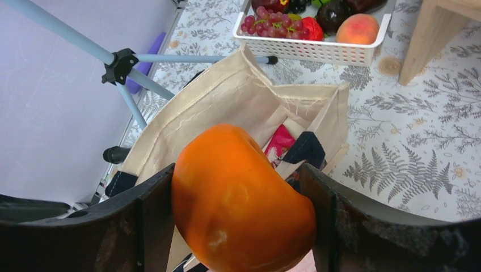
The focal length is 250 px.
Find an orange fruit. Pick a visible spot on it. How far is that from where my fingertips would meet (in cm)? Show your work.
Where the fingertips would meet: pixel (241, 169), depth ≈ 14.9 cm
Orange fruit: pixel (244, 215), depth ≈ 10.1 cm
Forward = object depth − fingertip depth = 10.1 − 14.9 = -4.8 cm
Right of the fingertips ≈ 0.1 cm
Down from the fingertips ≈ 1.4 cm
Distance = √(forward² + right² + down²) = √((-4.8)² + 0.1² + 1.4²) = 5.0 cm
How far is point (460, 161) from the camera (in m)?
0.38
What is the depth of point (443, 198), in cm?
37.4
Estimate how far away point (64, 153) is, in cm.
66.5
